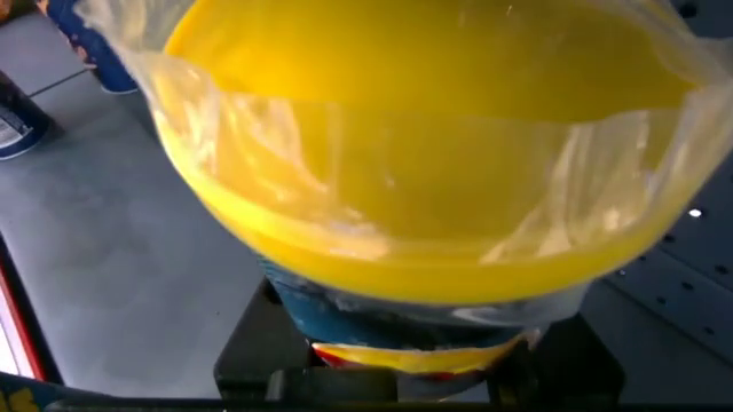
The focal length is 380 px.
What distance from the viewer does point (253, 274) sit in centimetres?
26.3

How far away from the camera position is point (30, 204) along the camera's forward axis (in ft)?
1.026

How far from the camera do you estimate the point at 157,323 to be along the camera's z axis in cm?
24.7

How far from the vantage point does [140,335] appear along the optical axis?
24.2 centimetres

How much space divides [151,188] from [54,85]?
0.739 ft

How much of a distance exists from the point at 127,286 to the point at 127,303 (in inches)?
0.53

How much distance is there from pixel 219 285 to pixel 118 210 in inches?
4.65

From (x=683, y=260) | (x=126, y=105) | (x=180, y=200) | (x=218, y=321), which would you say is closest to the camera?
(x=683, y=260)

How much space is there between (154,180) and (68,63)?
0.812 feet

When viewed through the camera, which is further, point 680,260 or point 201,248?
point 201,248

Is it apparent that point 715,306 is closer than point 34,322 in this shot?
Yes

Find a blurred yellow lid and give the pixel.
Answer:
[424, 139]

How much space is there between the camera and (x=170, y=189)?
313 mm

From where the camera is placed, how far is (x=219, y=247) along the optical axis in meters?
0.277

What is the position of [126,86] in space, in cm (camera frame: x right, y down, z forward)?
(-23.6, -12.1, 37.5)

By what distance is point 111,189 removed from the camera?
316 millimetres

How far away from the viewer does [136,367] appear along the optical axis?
0.231 meters

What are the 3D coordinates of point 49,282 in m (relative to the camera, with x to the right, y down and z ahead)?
(-0.223, 0.052, 0.269)
